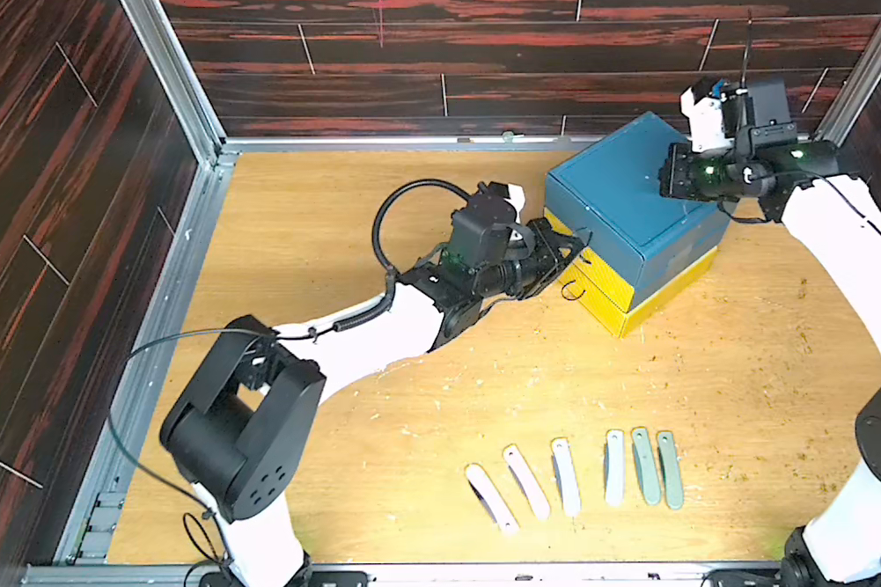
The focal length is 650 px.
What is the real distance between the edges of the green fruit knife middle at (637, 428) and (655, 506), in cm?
9.8
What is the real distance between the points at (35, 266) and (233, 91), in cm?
47.4
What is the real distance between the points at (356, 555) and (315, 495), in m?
0.095
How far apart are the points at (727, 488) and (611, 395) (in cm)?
18.7
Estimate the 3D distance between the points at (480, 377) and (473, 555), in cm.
23.4
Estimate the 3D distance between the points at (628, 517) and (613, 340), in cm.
24.5
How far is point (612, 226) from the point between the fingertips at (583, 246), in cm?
5.0
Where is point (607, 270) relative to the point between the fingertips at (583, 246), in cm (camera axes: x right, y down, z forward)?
3.6, 3.4, 2.3
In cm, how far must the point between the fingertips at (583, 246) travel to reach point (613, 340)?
19.7
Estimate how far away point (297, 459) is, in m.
0.503
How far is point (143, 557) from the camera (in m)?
0.788
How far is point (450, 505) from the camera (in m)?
0.825
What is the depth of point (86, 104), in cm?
89.5
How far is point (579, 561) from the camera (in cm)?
79.1
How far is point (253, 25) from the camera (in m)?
1.061
